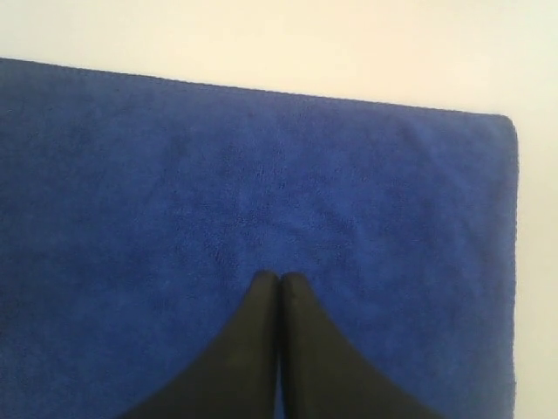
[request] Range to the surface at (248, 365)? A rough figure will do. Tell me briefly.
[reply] Approximately 7 cm.
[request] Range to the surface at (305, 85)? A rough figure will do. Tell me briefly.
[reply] Approximately 23 cm.
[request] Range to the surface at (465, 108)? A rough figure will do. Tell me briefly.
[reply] Approximately 23 cm.
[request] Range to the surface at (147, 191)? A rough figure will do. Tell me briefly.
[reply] Approximately 21 cm.
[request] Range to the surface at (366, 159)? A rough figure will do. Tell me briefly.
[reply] Approximately 22 cm.
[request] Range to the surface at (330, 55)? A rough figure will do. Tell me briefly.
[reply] Approximately 24 cm.
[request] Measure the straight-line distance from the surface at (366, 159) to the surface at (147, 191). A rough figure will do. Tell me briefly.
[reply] About 11 cm.
